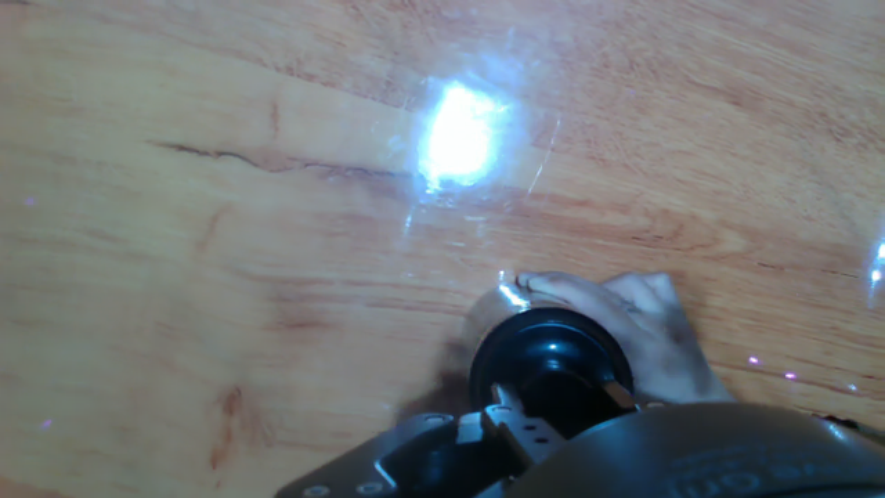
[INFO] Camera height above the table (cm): 36.1
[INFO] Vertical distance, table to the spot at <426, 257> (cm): 0.0
